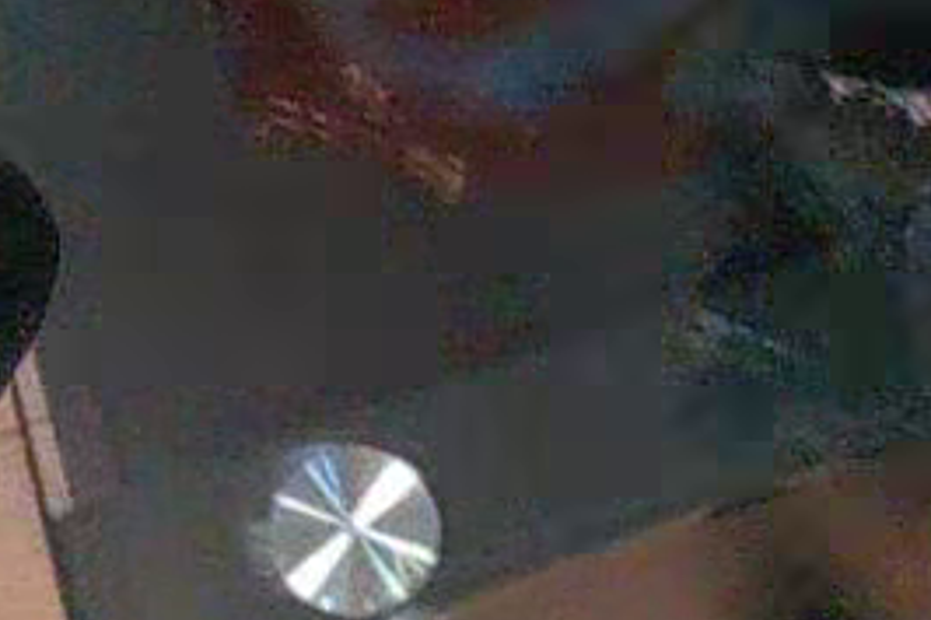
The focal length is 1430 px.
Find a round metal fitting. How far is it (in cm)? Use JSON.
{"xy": [348, 527], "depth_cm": 24.5}
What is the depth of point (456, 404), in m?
0.256
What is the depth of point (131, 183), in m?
0.284
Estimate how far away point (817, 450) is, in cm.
24.8
